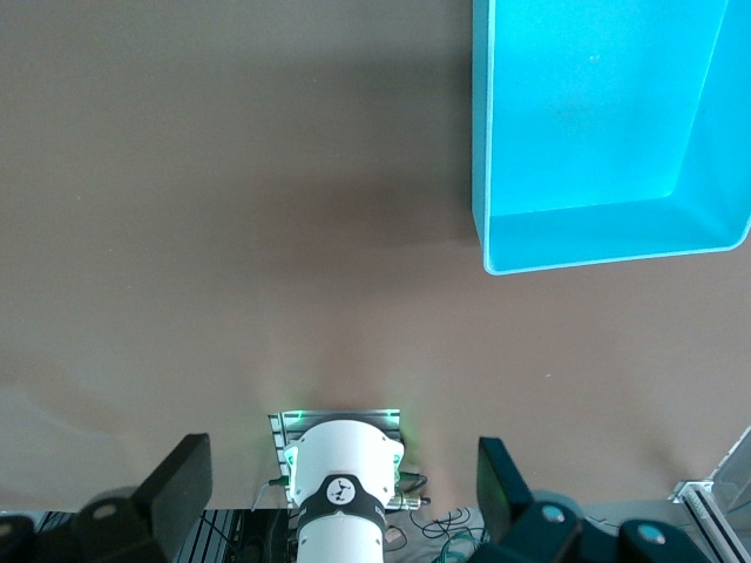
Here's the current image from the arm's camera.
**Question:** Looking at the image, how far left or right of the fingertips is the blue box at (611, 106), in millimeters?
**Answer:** 240 millimetres right, approximately.

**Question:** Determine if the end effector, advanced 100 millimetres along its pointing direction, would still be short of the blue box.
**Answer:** Yes

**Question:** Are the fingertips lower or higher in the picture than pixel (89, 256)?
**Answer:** The fingertips are lower in the picture.

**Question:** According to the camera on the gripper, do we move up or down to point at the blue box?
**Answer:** Up, toward the blue box.

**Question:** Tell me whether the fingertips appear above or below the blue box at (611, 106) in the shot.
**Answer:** The fingertips appear below the blue box at (611, 106) in the shot.

